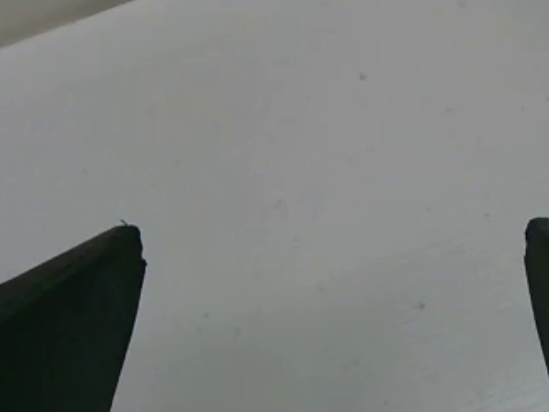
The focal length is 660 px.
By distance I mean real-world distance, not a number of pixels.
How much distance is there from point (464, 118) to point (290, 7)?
166 millimetres

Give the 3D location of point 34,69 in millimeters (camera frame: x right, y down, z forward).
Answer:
(-171, -99, 491)

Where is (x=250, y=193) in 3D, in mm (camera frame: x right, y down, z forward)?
(-12, -7, 360)

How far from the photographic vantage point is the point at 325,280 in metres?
0.313

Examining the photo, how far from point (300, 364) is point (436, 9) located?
243 mm

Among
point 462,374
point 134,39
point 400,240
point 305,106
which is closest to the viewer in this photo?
point 462,374

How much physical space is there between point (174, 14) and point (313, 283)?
263mm

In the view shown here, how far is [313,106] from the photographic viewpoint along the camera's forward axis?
15.18 inches

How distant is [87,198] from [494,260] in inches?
9.09

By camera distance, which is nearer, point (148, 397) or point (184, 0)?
point (148, 397)

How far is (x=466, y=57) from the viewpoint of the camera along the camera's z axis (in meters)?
0.374

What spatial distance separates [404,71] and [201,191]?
0.447 feet

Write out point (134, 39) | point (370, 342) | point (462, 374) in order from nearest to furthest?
point (462, 374), point (370, 342), point (134, 39)

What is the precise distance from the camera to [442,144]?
340mm

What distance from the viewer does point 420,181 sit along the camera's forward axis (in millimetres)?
331

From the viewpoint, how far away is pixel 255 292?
32.1 centimetres

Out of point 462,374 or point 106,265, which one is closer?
point 106,265

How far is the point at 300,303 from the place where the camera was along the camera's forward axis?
310 millimetres

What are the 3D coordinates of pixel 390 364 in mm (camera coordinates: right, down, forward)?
(49, 66, 279)

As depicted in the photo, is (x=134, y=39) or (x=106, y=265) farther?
(x=134, y=39)

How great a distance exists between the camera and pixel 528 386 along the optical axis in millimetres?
256

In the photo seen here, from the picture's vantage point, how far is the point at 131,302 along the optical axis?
0.482ft

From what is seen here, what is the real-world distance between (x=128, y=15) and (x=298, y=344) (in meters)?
0.311
